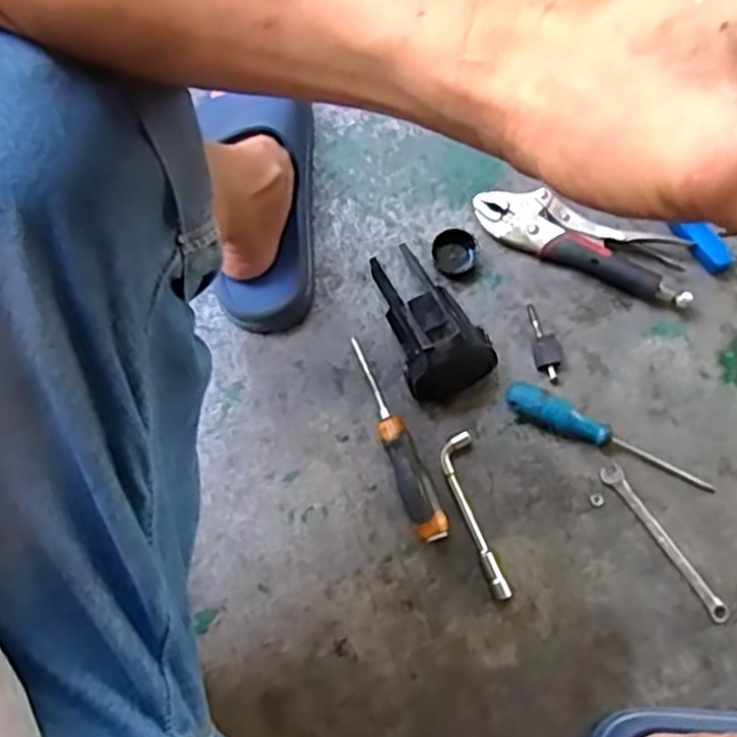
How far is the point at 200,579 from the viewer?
0.634 m

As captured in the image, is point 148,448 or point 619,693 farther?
point 619,693

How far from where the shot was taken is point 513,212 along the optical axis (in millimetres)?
695

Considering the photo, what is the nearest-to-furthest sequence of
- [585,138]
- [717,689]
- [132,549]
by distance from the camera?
[585,138] → [132,549] → [717,689]

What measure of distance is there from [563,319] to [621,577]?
23.6 centimetres

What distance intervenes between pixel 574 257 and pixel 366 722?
449 millimetres

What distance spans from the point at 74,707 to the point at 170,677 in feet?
0.139

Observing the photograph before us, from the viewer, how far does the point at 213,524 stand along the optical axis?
2.130ft

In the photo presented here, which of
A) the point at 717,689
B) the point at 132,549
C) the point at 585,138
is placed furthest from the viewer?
the point at 717,689

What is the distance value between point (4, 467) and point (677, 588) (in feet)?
1.827

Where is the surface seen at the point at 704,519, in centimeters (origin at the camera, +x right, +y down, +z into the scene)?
(29.6, 13.3, 64.2)

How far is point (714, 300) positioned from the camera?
0.682m

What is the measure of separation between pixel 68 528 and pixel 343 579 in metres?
0.375

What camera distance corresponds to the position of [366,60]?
8.26 inches

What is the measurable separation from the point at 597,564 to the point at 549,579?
1.74 inches

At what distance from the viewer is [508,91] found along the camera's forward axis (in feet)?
0.612

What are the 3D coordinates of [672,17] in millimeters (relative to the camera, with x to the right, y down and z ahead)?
(70, -80, 164)

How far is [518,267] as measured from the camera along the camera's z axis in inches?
27.37

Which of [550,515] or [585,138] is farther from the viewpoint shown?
[550,515]

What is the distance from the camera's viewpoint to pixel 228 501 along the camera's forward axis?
0.654 meters

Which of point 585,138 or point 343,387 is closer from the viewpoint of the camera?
point 585,138

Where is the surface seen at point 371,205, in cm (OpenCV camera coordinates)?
(0.3, -16.3, 72.0)

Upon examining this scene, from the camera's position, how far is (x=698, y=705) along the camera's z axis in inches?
23.89
